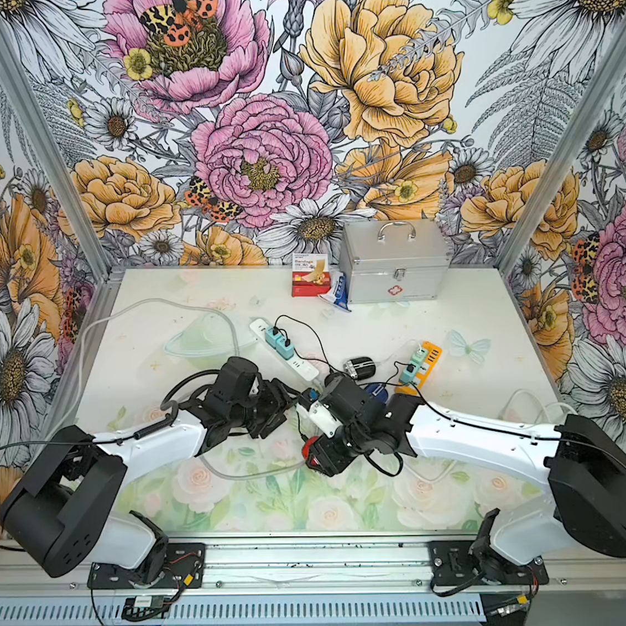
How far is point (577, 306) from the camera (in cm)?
97.4
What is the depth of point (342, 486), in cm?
84.9
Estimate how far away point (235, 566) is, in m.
0.772
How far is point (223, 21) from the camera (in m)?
0.797
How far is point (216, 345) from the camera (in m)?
1.079
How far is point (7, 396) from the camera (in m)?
0.848
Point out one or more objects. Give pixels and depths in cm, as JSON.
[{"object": "white power strip", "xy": [260, 327], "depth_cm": 108.1}, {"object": "green adapter on orange strip", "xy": [408, 373], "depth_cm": 93.2}, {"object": "grey power strip cable", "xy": [149, 302], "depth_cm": 116.4}, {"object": "white orange-strip cable", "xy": [545, 408], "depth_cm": 92.0}, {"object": "red cardboard box", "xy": [311, 277], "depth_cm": 116.6}, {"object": "blue white packet", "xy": [338, 295], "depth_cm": 112.6}]
